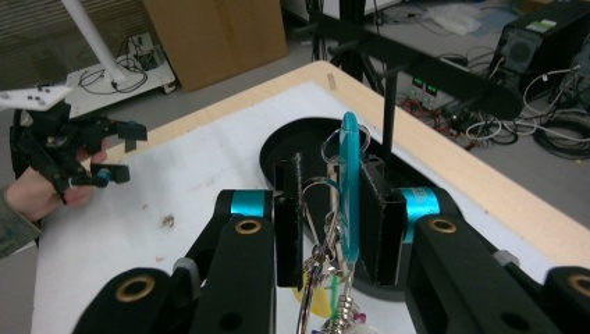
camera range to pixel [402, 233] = 7.8 cm
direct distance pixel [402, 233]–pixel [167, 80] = 205.8 cm
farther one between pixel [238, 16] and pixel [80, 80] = Pixel [80, 80]
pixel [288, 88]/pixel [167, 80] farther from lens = Pixel [167, 80]
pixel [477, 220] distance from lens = 35.0 cm
